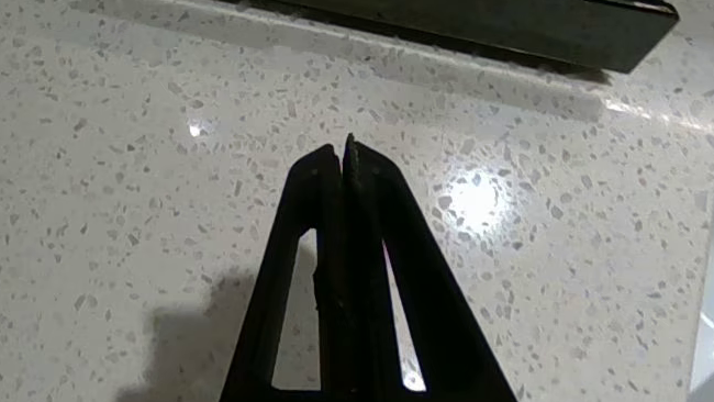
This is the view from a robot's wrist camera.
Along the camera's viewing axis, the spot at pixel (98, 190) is 10.8 in out.
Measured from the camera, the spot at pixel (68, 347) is 10.1 in away.
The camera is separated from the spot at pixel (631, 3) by 9.3 in.
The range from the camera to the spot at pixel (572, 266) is 10.7 in.
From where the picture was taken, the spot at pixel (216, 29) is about 11.6 in away.
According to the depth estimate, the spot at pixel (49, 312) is 10.3 in from the camera.
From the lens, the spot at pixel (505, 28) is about 10.4 in away.
